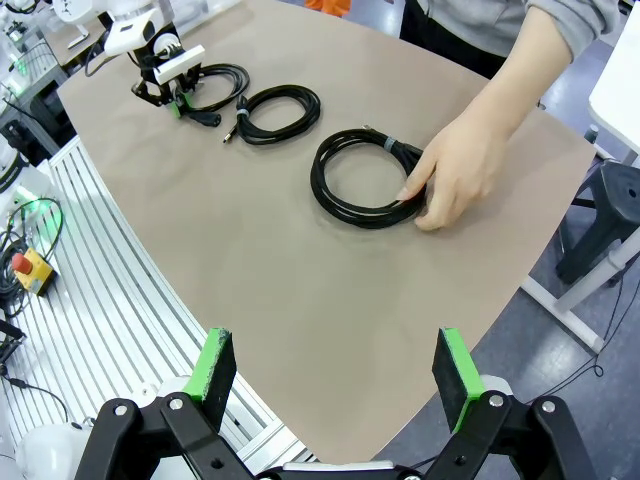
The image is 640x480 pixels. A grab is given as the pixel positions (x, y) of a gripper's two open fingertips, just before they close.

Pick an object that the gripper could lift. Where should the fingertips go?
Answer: [[288, 103], [311, 86]]

